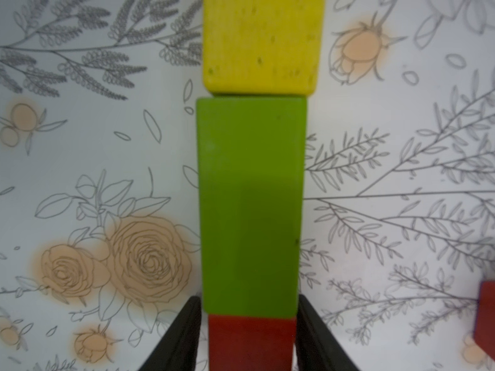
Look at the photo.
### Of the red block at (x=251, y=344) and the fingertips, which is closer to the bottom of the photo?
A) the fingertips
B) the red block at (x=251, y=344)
B

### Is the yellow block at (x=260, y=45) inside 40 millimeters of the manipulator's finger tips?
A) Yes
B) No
B

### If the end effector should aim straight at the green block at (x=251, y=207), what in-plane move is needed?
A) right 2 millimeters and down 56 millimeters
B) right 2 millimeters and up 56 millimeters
B

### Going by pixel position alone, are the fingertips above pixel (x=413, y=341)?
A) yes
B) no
A

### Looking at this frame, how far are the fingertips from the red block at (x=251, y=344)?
22 millimeters

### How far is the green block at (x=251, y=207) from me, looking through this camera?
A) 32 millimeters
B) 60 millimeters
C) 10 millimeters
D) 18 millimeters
B

